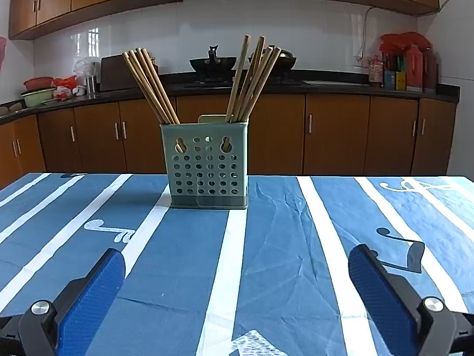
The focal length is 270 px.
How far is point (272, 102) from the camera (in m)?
1.456
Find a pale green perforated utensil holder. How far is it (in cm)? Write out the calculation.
Position in the image: (205, 153)
Endpoints: (165, 161), (246, 162)
Span in pixels = √((246 - 165)² + (162 - 161)²) = 81 px
Real span ≈ 12.4 cm
Distance from the camera = focal length · real span / span in pixels = 270 · 12.4 / 81 = 41.3 cm
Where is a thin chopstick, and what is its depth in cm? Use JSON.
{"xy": [277, 50], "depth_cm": 30.4}
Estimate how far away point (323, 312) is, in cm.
22.3
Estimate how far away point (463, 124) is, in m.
1.312
